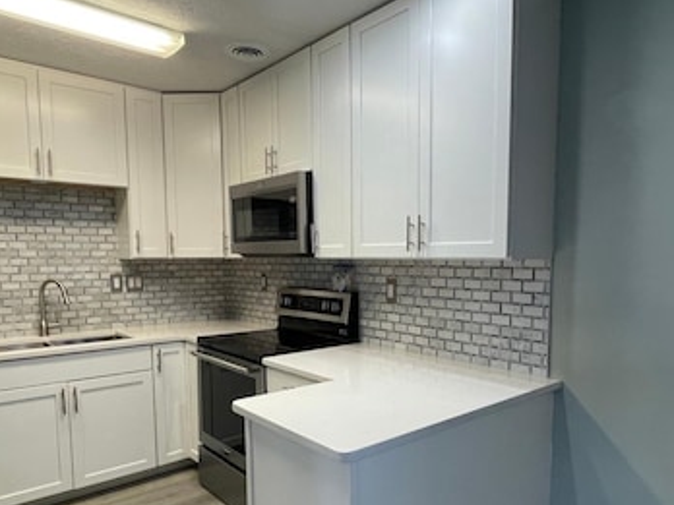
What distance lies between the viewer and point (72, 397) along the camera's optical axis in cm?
284

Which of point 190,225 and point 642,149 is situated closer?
point 642,149

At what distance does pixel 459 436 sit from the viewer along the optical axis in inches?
61.9

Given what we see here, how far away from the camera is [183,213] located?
3521mm

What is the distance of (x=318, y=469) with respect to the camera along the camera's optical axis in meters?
1.39

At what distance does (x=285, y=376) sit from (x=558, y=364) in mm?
1218

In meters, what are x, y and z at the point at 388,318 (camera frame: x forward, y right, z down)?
(2.71, 0.29, 0.38)

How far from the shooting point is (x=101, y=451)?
9.60 ft

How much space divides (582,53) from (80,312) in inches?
129

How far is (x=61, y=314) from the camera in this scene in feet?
11.1

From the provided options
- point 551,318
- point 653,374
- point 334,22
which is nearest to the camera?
point 653,374

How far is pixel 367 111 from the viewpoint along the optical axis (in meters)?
2.35

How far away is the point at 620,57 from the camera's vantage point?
1.82 metres

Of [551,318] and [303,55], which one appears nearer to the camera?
[551,318]

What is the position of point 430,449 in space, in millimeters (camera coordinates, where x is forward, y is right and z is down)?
(1476, 296, 618)

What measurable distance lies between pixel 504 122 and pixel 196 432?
2603 mm

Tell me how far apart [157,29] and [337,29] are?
85 cm

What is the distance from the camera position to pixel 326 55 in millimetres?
2591

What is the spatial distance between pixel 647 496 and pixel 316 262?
2.15 meters

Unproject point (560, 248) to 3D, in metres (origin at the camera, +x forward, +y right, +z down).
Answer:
(1.96, 0.90, 0.00)

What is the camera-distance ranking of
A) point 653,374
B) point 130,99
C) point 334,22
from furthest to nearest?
point 130,99
point 334,22
point 653,374

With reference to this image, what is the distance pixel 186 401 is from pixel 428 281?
1.80 metres
